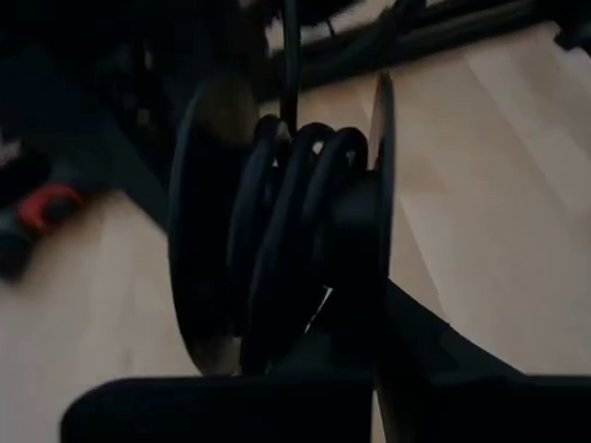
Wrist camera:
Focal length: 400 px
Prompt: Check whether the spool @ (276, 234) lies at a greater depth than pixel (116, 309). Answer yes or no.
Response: No

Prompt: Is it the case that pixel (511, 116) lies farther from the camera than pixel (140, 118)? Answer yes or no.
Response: Yes

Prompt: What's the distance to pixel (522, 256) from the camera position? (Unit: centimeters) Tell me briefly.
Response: Maybe 30.2 centimetres.

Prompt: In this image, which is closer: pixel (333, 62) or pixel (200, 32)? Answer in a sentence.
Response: That would be pixel (200, 32).

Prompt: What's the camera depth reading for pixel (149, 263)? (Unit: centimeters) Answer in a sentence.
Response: It's about 40.3 centimetres away.

